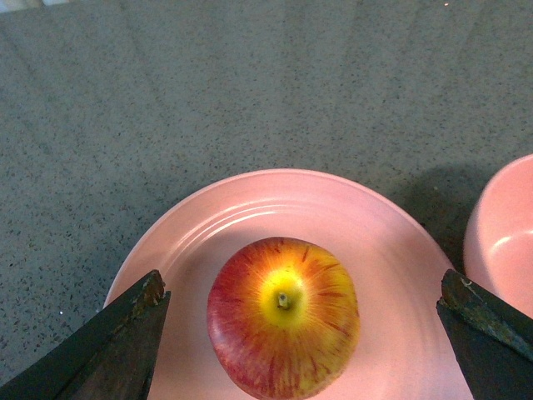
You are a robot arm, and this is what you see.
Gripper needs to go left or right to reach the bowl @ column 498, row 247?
right

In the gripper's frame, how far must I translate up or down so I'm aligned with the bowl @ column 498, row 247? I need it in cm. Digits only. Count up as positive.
-6.6

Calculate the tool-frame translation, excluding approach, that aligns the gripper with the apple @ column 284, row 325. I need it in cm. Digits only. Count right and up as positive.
[-0.2, -3.9]

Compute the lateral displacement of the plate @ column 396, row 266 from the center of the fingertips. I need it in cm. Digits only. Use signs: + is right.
+7.1

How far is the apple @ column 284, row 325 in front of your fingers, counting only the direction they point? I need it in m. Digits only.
0.014

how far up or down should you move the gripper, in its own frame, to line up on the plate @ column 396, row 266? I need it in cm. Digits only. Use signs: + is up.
-6.4

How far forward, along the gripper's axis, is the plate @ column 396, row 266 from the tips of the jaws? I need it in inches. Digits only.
3.1

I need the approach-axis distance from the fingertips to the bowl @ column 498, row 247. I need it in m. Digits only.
0.098

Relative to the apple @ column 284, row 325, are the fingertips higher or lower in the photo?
higher

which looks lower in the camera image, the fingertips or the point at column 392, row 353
the point at column 392, row 353

